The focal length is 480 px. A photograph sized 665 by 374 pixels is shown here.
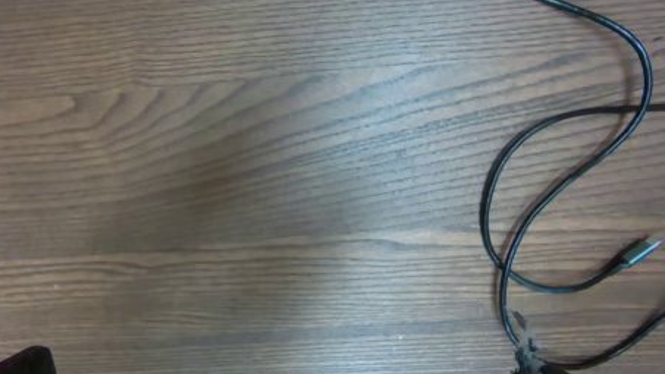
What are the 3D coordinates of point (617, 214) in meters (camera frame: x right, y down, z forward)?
(0.212, 0.021, 0.373)

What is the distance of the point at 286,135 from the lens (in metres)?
0.356

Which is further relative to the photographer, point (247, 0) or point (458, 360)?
point (458, 360)

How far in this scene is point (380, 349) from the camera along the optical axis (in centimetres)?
37.3

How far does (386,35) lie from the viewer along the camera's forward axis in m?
0.355

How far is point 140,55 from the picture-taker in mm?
346

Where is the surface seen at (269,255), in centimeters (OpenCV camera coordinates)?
(-4.9, 5.3, 36.3)

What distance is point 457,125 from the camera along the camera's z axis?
36.2 cm

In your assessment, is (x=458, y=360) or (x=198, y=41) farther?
(x=458, y=360)

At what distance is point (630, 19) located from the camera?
362 mm

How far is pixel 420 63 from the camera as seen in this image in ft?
1.172

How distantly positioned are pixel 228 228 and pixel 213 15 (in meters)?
0.157

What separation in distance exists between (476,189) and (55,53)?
0.331m

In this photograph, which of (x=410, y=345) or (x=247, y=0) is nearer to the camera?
(x=247, y=0)

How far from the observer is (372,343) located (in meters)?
0.373

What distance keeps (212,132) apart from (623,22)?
306 millimetres

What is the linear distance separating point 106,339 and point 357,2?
323mm

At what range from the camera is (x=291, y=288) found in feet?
1.200

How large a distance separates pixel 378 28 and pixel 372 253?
165 mm

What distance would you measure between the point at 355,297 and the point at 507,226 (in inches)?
4.95

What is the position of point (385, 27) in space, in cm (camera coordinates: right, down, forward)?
(3.7, -11.5, 35.4)
